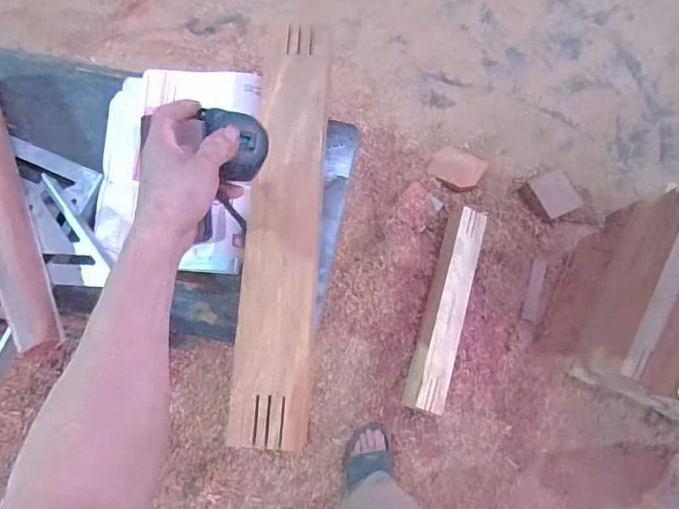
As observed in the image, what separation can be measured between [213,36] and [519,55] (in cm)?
97.0

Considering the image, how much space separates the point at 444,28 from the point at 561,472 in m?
1.33

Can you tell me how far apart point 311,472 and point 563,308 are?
0.82 metres

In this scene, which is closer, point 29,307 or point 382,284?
point 29,307

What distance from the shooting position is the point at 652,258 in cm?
113.4

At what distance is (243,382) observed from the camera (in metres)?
0.49

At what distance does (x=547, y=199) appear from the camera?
135.5cm

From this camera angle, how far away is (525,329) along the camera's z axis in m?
1.28

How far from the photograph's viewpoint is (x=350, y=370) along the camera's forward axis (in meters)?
1.22

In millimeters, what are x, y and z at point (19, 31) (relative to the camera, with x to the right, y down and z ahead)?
(-986, -686, 1451)

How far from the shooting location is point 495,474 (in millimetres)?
1204

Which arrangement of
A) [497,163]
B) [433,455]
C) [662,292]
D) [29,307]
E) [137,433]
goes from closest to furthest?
[137,433] < [29,307] < [662,292] < [433,455] < [497,163]

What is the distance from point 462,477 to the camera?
47.24 inches

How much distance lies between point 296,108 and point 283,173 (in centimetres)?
8.2

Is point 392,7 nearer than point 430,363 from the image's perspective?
No

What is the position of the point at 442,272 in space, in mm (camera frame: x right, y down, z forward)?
(268, 47, 1230)

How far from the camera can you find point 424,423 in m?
1.20

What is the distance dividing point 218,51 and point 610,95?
4.015 ft

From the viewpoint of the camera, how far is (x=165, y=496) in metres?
1.15

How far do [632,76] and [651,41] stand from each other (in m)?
0.16

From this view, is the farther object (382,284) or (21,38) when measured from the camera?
(21,38)

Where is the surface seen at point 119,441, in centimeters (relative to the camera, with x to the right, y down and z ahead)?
(-15.3, 13.0, 32.9)

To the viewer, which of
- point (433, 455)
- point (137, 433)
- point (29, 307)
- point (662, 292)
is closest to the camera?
point (137, 433)
